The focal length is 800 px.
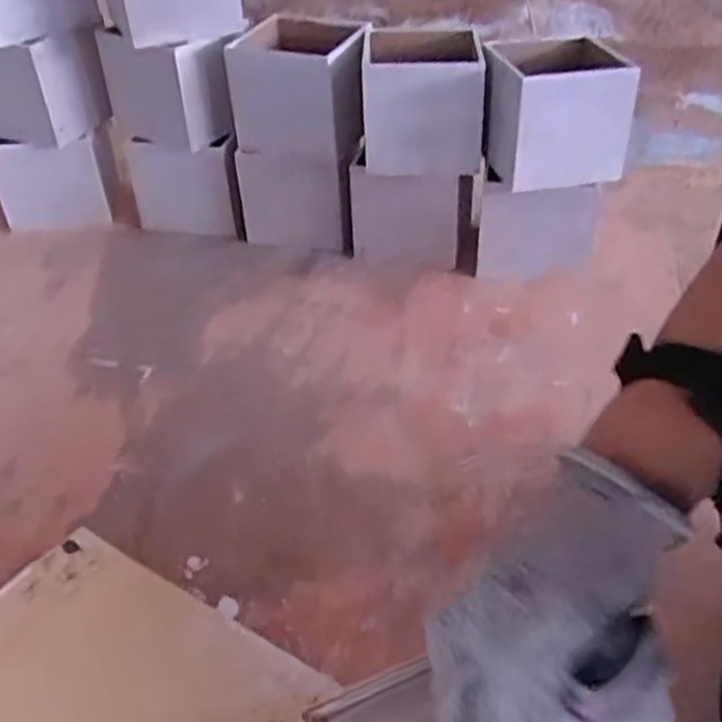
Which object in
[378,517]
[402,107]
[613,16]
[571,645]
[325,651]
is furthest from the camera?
[613,16]

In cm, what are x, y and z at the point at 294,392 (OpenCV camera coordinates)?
(-5.8, 2.7, 70.4)

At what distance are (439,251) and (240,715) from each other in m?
0.50

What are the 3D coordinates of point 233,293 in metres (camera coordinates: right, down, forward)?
(-0.131, -0.070, 0.828)

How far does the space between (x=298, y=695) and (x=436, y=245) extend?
0.48 metres

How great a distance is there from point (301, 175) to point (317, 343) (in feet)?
0.69

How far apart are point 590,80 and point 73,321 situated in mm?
523

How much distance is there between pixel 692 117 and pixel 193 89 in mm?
2030

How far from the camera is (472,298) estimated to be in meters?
0.80

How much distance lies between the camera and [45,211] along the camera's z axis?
95.7cm

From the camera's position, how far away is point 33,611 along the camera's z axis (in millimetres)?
534

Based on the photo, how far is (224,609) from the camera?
0.54 meters

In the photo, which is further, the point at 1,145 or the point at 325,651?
the point at 1,145

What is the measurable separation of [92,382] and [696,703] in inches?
21.50

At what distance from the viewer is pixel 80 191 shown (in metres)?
0.95

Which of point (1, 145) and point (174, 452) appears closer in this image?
point (174, 452)

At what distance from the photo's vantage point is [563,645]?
28.2cm

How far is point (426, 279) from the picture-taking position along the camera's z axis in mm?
822

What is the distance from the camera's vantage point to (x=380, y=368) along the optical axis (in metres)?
0.72

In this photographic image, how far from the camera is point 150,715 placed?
1.579 ft

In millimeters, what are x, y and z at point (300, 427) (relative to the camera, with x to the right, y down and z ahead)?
(-50, 55, 672)

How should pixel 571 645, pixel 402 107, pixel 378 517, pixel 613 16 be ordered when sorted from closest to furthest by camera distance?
pixel 571 645, pixel 378 517, pixel 402 107, pixel 613 16

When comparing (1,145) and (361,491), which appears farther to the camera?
(1,145)
